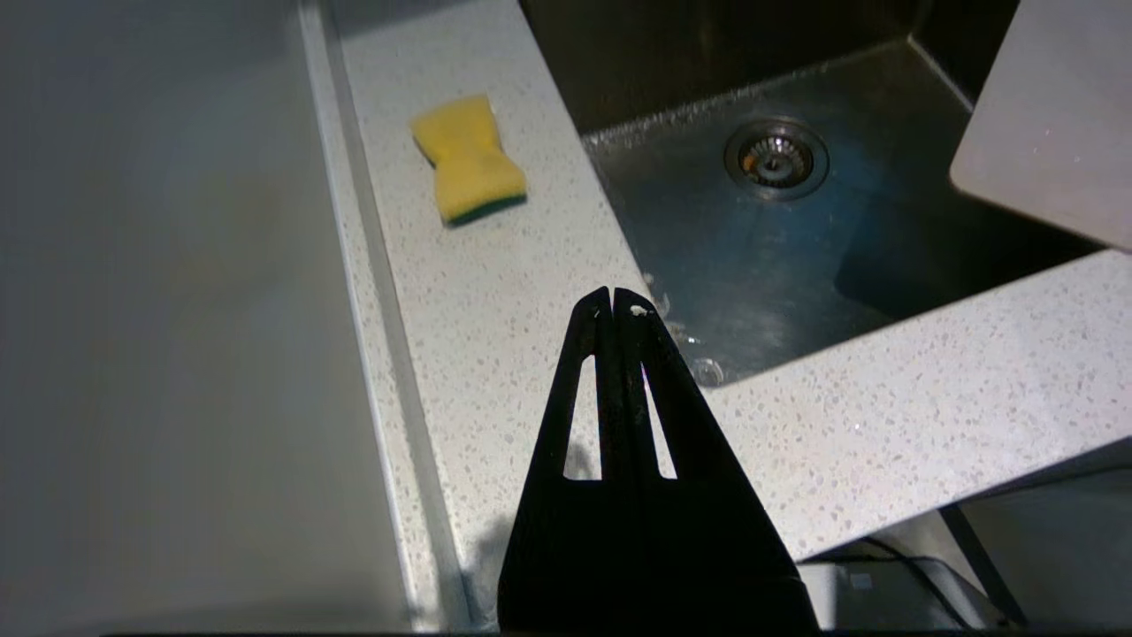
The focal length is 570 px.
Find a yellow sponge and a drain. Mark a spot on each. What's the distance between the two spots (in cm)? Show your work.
Yellow sponge: pixel (481, 180), depth ≈ 38.0 cm
Drain: pixel (776, 160), depth ≈ 61.0 cm
Gap across the image ≈ 29.1 cm
Depth gap = 61.0 − 38.0 = 23.0 cm
Straight-line distance = √(gap across the image² + depth gap²) = √(29.1² + 23.0²) = 37.1 cm
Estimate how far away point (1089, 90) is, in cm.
35.3
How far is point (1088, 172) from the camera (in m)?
0.34
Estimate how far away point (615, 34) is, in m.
0.55
